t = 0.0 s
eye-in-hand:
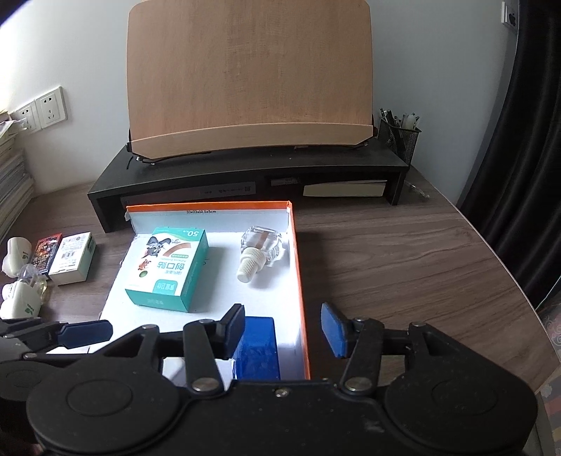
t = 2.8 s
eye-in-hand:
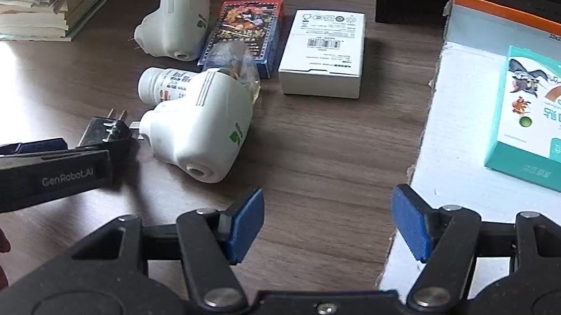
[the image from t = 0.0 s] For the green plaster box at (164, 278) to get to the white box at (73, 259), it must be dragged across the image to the left.
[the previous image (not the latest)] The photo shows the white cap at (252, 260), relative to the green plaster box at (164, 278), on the right.
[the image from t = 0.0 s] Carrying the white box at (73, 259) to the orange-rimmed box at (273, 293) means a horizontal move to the right in the frame.
